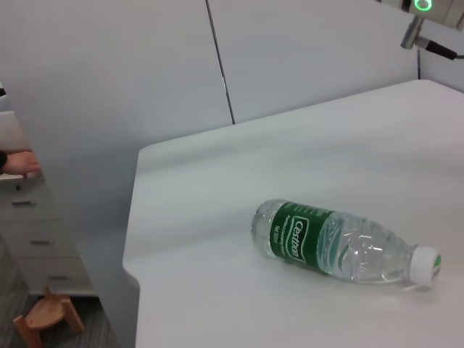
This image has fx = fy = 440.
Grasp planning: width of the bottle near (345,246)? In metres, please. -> 0.06 metres.
